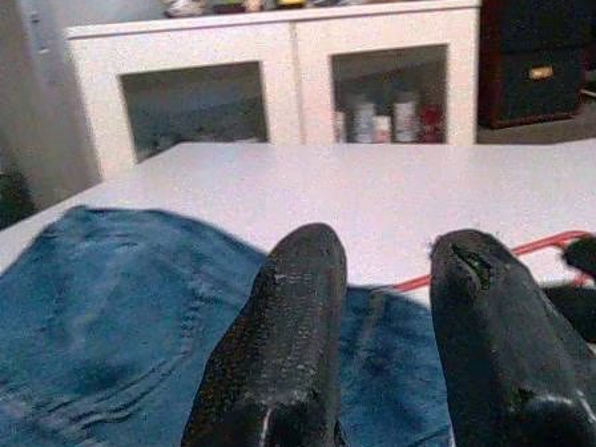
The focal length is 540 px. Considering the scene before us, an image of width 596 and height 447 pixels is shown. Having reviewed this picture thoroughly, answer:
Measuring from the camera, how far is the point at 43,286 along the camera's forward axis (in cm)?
32.2

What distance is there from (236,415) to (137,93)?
968mm

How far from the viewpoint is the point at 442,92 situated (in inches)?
41.92

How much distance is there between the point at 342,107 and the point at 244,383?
1082 mm

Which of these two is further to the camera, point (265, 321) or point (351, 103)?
point (351, 103)

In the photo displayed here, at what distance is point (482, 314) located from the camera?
0.069m

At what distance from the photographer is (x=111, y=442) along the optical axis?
0.633 ft

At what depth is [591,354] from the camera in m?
0.063

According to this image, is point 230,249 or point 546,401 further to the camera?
point 230,249

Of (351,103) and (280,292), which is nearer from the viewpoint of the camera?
(280,292)

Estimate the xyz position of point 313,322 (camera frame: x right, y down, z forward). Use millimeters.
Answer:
(2, 12, 69)

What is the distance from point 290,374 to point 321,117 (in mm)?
984

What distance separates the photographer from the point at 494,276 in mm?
74

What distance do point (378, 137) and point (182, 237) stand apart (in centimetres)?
83.6

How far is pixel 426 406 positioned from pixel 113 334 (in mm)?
155

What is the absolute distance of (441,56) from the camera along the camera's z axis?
103.3 cm

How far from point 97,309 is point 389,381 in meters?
0.151

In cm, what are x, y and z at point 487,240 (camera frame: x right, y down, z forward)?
(3.0, 0.3, 8.5)

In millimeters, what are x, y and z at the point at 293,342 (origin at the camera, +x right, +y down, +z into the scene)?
(-1, 14, 66)

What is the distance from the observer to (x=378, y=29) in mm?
982

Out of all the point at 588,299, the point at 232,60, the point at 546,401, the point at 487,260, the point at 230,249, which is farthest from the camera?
the point at 232,60

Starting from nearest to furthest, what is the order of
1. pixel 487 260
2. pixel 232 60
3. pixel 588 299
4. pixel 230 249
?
pixel 487 260 → pixel 588 299 → pixel 230 249 → pixel 232 60

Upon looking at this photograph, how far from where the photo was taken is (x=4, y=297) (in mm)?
320
